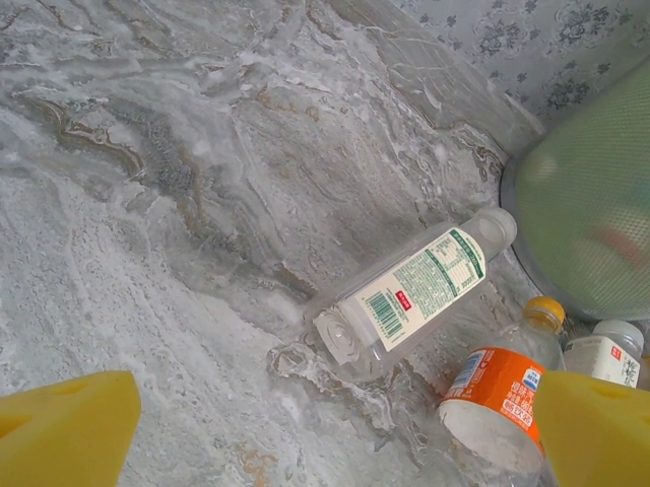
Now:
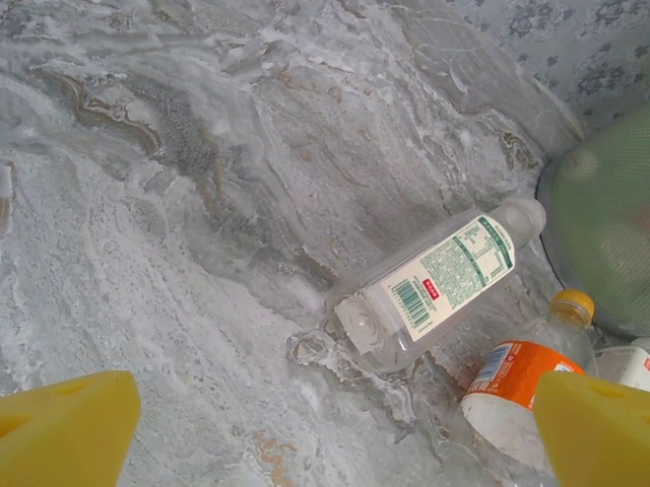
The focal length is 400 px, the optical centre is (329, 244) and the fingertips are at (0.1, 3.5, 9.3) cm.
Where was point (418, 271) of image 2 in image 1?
[391, 284]
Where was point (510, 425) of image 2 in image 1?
[483, 429]
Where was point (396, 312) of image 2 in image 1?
[370, 324]
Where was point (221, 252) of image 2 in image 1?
[202, 268]
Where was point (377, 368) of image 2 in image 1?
[355, 378]
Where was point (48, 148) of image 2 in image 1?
[30, 172]
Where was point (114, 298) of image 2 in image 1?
[96, 317]
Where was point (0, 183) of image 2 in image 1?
out of view
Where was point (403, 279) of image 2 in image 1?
[376, 292]
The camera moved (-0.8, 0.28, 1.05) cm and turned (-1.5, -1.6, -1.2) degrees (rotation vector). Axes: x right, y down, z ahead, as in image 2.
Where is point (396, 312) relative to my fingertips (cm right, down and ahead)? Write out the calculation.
Same point in image 1: (370, 324)
Lens distortion: small, but the shift is too small to rely on once the turn is undone
Estimated depth: about 21.6 cm
Right of the camera = (x - centre x) * depth / focal length = (396 - 329) * 21.6 / 400 = 3.6 cm
Down from the camera = (y - centre y) * depth / focal length = (312 - 244) * 21.6 / 400 = 3.7 cm
Offset = (right, down, depth) - fingertips = (3.6, 3.7, 21.6) - (0.1, 3.5, 9.3) = (3.5, 0.2, 12.3) cm
If I closed now, would that point be between the fingertips? no
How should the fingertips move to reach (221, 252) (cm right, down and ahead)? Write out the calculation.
Same point in image 1: (202, 268)
Lens distortion: small
Corrected for the turn = (202, 268) rotated by (1.5, 1.6, 1.2) degrees = (214, 255)
Shift in x = 214 - 221 = -7 px, too small to triangulate
Estimated depth: about 25.7 cm
Right of the camera = (x - centre x) * depth / focal length = (221 - 329) * 25.7 / 400 = -6.9 cm
Down from the camera = (y - centre y) * depth / focal length = (252 - 244) * 25.7 / 400 = 0.5 cm
Offset = (right, down, depth) - fingertips = (-6.9, 0.5, 25.7) - (0.1, 3.5, 9.3) = (-7.0, -3.0, 16.4) cm
If I closed now, would that point be between the fingertips? no
